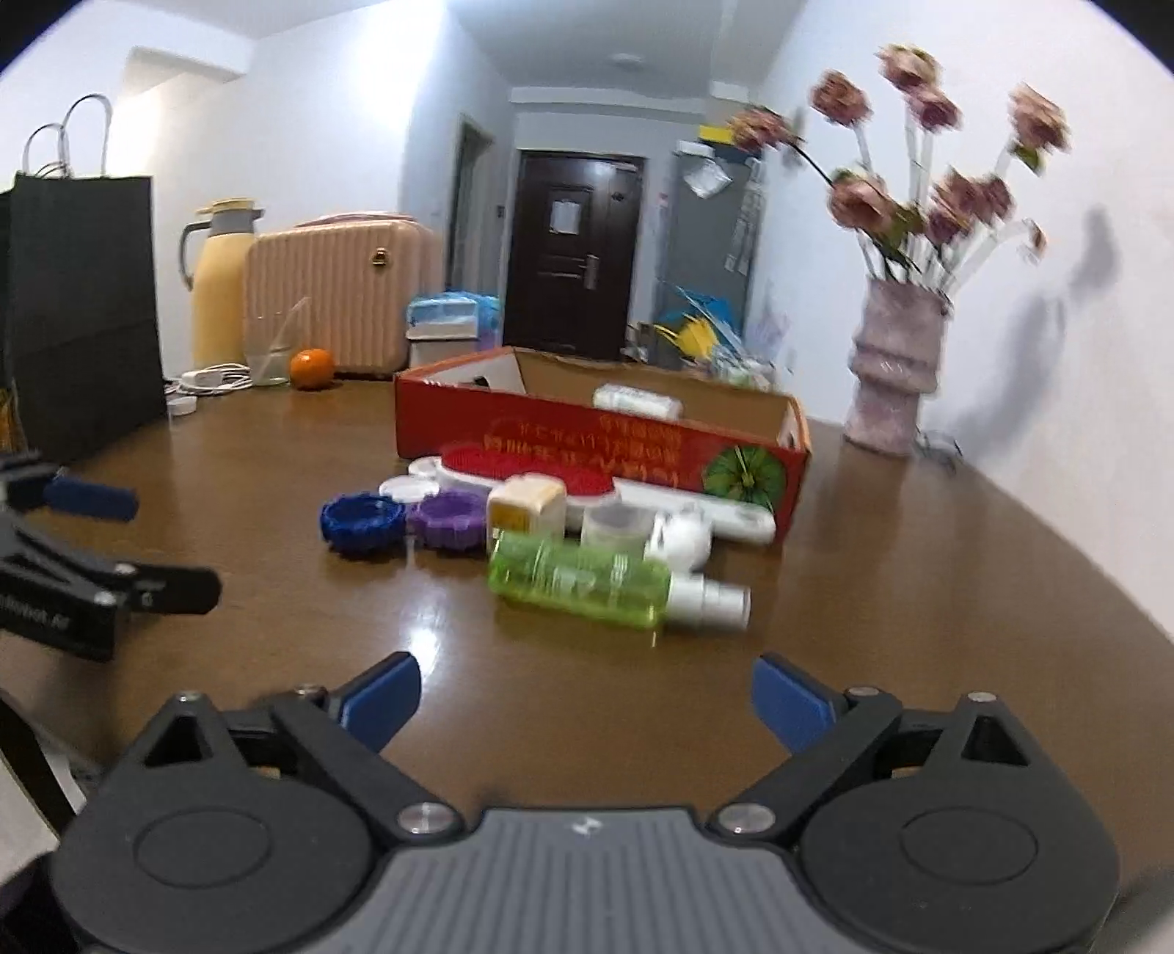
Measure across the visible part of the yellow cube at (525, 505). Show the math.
Actual size ≈ 4.5 cm
Endpoints: (487, 505), (566, 507)
Apparent size = sqrt((566 - 487)^2 + (507 - 505)^2) = 79 px
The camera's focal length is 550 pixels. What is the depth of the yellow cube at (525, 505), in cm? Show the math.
Depth = focal length * actual size / apparent size = 550 * 4.5 / 79 = 31.3 cm
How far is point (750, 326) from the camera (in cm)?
272.9
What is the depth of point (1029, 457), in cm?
56.1
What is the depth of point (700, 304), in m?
2.622
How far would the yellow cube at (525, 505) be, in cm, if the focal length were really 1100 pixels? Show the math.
Depth = focal length * actual size / apparent size = 1100 * 4.5 / 79 = 62.7 cm
